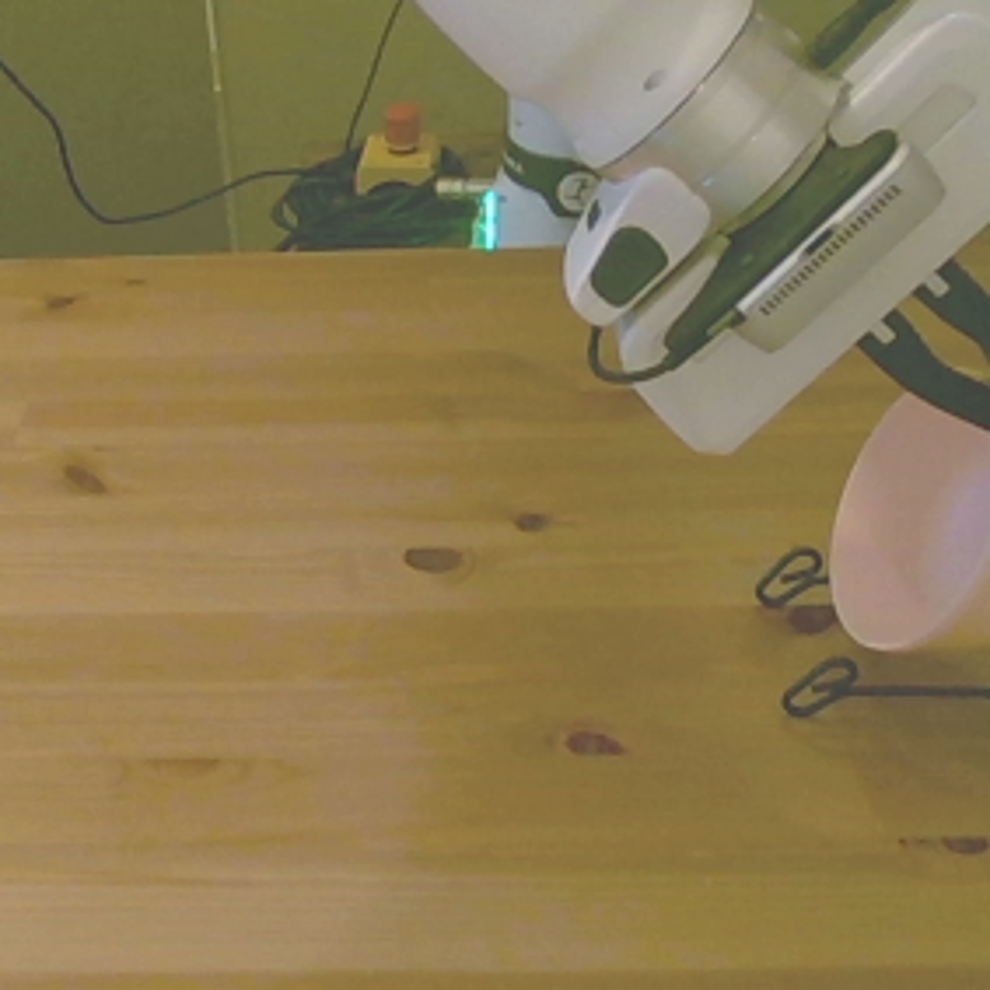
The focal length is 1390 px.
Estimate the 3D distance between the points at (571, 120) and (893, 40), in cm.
12.1
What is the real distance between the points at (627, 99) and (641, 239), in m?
0.055
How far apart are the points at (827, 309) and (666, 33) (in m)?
0.131
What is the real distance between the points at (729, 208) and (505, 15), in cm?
10.7
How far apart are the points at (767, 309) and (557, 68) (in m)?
0.131
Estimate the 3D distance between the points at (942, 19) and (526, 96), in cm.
15.0
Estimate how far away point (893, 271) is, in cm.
53.0
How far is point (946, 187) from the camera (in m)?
0.516
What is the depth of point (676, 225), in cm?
51.3
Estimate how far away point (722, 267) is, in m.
0.531
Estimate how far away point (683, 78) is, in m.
0.488
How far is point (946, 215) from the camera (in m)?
0.520
